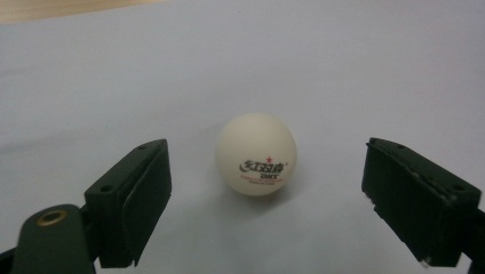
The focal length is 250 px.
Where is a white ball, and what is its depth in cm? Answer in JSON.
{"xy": [256, 145], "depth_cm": 10.5}
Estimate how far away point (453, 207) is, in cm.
6.1
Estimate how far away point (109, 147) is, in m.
0.141
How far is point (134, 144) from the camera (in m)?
0.143
